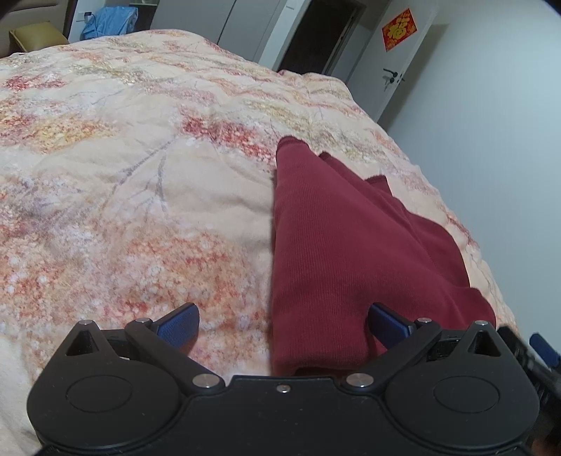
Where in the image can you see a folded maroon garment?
(351, 253)

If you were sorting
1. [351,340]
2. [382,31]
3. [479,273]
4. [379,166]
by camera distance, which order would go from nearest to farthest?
[351,340], [479,273], [379,166], [382,31]

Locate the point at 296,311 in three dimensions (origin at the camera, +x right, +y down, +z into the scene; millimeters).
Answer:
(6, 37, 133)

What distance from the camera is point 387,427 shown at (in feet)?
0.145

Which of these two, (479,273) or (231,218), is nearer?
(231,218)

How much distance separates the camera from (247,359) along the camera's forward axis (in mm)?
142

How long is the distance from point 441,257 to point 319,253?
6.87 inches

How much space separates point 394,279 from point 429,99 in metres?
2.371

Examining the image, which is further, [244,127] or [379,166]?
[379,166]

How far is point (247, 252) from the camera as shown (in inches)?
7.97

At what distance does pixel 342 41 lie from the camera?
3.114 metres

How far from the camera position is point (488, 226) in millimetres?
1199

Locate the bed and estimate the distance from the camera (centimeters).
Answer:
(123, 175), 21.6 centimeters

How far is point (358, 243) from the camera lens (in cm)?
16.2

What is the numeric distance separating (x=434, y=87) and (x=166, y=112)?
2.320m

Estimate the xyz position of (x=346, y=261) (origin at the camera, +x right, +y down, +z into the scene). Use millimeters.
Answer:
(36, 12, 149)

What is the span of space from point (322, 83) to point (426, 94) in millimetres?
1359

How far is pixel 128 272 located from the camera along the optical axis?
5.89 inches

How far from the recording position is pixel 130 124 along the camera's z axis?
0.283 m
